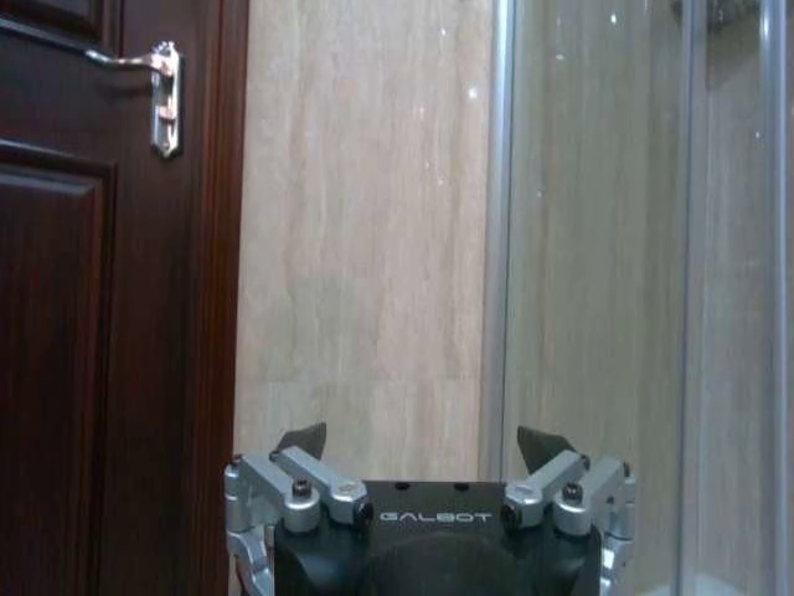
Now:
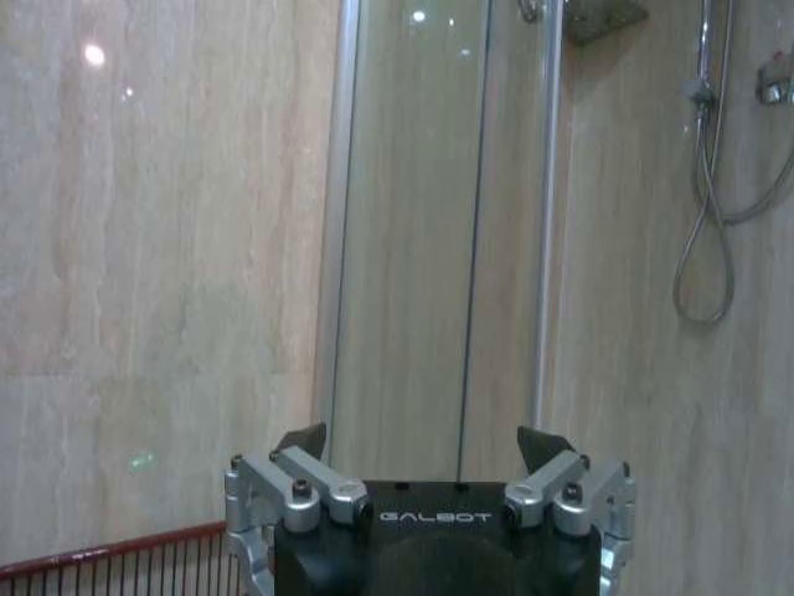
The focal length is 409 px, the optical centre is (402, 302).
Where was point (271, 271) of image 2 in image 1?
[444, 283]
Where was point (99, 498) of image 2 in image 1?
hidden
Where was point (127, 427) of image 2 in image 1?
[338, 427]
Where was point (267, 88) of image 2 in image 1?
[437, 118]
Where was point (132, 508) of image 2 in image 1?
hidden
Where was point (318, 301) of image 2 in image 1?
[483, 309]
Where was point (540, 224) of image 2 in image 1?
[768, 209]
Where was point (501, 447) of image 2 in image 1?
[734, 434]
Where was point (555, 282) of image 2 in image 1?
[699, 280]
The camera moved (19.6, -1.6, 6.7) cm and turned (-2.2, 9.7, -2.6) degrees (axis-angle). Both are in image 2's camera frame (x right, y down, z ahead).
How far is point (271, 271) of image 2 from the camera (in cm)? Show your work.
Same point in image 1: (444, 283)
Lens distortion: small
Corrected for the turn = (444, 283) rotated by (2.2, -9.7, 2.6) degrees = (376, 268)
Parallax in x = 376 - 271 = 105 px
Pixels from centre = 376 - 402 = -26 px
Depth = (focal length * move right - pixels from centre * move ahead) / parallax = (409 * 19.6 - (-26) * 6.7) / 105 = (8016.4 - (-174.2)) / 105 = 8190.6 / 105 = 78.0 cm
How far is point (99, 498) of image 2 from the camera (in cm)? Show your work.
Same point in image 1: hidden, so can't triangulate
Depth by eye ~ 64.2 cm
